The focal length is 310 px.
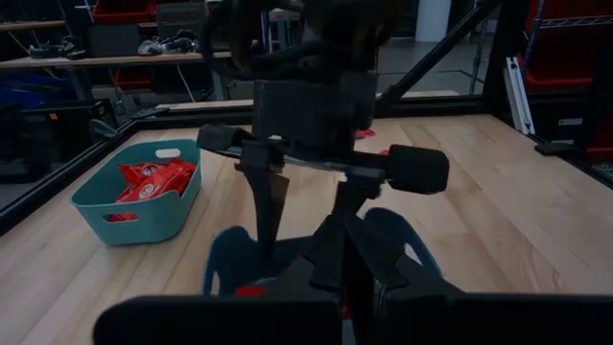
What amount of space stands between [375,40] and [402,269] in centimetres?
16.7

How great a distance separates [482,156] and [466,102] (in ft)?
0.75

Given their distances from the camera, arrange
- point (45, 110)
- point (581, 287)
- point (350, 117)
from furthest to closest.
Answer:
1. point (45, 110)
2. point (581, 287)
3. point (350, 117)

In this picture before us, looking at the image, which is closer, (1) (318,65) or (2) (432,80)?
(1) (318,65)

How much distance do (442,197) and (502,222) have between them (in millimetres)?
69

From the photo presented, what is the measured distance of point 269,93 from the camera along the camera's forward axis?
17.5cm

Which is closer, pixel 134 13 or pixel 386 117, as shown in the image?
pixel 386 117

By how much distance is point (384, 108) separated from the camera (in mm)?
621

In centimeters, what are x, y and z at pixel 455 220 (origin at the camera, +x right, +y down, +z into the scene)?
(16.1, 4.9, 33.9)

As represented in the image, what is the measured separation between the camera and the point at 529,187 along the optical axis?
1.275 feet

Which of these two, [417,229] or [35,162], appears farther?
[35,162]

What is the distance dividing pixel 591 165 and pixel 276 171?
497 mm

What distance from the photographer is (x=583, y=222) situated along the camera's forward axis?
32.6cm

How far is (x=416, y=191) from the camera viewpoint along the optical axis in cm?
19.9

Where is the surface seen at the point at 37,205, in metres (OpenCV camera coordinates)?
(-0.353, 0.039, 0.400)

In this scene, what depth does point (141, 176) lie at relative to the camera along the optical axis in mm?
355

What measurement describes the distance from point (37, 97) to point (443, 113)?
301.4 centimetres

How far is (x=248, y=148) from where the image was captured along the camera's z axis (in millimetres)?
228

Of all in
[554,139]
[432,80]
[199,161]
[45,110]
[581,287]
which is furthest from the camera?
[432,80]

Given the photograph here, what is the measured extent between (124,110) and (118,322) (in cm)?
382.7

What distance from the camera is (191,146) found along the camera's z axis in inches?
16.67

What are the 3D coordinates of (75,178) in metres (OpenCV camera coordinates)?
(-0.351, 0.004, 0.462)

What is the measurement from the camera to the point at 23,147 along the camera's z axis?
2.15 m
